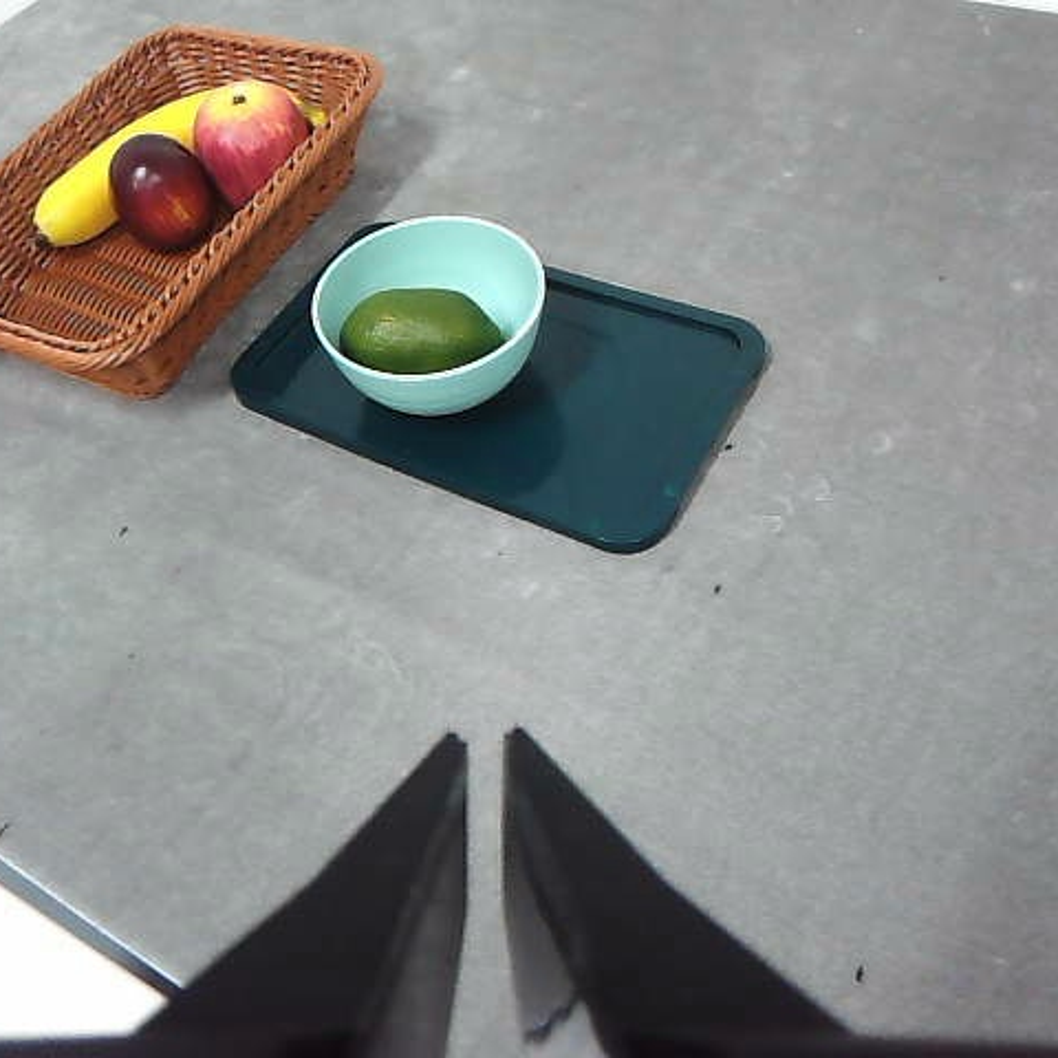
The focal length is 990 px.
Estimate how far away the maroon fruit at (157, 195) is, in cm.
59.2
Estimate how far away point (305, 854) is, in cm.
40.4
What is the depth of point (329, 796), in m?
0.42
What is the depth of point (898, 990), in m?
0.35
